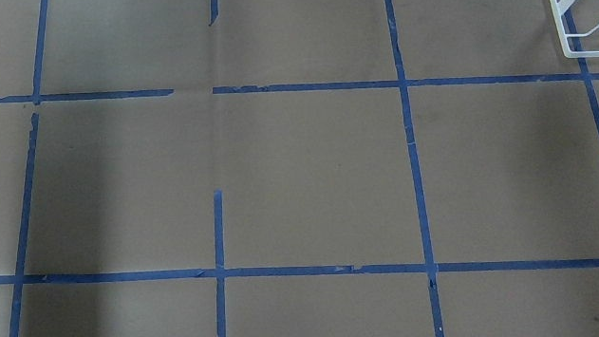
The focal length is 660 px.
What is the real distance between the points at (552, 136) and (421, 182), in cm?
17.9
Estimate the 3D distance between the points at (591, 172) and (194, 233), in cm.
49.1
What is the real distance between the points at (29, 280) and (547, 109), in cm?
68.1
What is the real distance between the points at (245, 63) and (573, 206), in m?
0.439
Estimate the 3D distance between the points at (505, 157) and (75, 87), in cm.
56.2
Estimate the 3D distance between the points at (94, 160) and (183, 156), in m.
0.115
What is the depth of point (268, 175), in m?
0.831
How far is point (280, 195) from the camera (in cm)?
82.2
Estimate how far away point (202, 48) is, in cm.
90.9
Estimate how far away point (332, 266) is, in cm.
78.5
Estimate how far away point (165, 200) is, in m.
0.826
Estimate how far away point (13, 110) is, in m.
0.893
